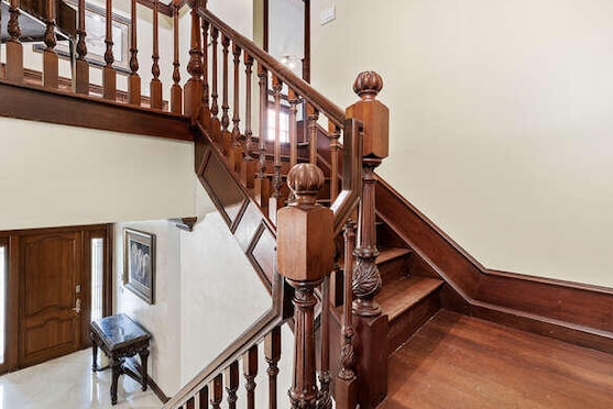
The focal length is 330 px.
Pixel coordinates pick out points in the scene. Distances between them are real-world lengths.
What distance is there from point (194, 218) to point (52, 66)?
1.04m

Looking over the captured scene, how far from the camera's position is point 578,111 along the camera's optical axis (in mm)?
1441

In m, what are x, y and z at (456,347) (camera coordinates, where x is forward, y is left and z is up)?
(1.40, -0.63, -0.61)

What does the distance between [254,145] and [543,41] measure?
169 cm

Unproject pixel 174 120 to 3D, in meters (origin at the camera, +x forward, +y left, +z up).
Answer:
(1.86, 0.76, 0.49)

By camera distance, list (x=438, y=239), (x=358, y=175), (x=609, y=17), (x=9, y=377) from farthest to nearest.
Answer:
(x=9, y=377) → (x=438, y=239) → (x=609, y=17) → (x=358, y=175)

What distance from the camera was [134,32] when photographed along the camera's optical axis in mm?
1675

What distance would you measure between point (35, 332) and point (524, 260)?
5.44 meters

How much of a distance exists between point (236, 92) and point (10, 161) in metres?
1.01

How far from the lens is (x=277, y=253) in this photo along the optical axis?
2.48 feet

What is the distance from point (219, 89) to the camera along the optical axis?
330 centimetres

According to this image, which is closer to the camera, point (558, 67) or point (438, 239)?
point (558, 67)

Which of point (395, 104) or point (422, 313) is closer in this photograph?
point (422, 313)

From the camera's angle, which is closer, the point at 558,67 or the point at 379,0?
the point at 558,67

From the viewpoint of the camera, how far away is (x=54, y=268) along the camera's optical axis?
14.4ft

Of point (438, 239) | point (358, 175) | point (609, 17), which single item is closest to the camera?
point (358, 175)

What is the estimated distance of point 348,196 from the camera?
972 mm

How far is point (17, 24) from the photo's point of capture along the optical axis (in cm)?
130

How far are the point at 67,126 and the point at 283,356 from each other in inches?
58.2

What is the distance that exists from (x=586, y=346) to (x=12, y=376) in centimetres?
558

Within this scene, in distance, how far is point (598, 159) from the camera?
4.62ft

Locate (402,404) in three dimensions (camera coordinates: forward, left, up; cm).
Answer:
(105, -30, -63)

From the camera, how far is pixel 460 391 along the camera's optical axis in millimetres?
1106
